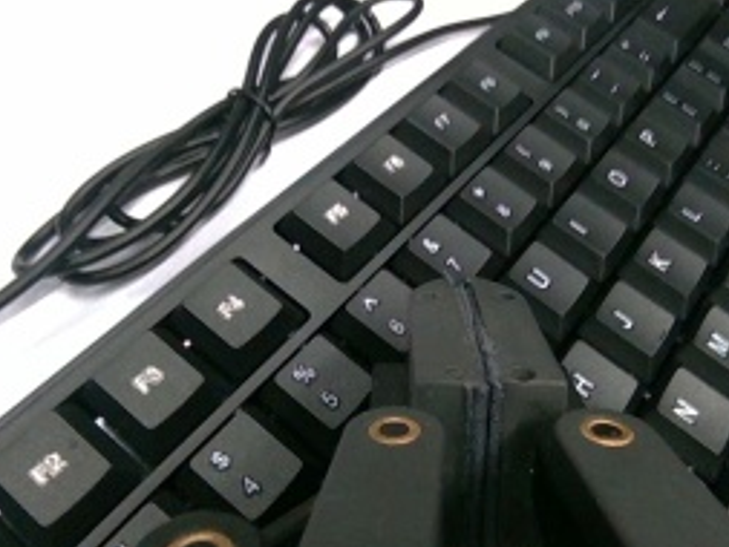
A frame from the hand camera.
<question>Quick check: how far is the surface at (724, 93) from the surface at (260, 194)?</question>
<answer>~0.130 metres</answer>
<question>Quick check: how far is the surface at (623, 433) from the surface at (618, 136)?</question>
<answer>~0.114 metres</answer>
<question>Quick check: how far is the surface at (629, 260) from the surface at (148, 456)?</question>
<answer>~0.104 metres</answer>
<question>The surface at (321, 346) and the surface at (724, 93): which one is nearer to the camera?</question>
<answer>the surface at (321, 346)</answer>
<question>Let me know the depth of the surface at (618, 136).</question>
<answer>~0.159 metres</answer>
